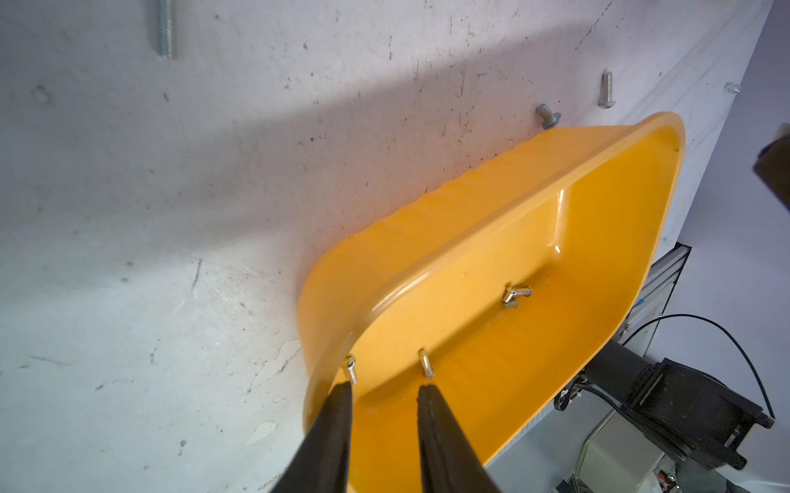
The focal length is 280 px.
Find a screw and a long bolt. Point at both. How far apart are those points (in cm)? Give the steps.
Screw: pixel (607, 103), depth ≈ 21.4 cm
Long bolt: pixel (429, 372), depth ≈ 21.3 cm
Gap across the image ≈ 23.8 cm
Depth gap = 21.4 − 21.3 = 0.1 cm
Straight-line distance = √(gap across the image² + depth gap²) = √(23.8² + 0.1²) = 23.8 cm
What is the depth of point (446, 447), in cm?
6.5
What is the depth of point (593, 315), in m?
0.234
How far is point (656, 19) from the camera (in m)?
0.211
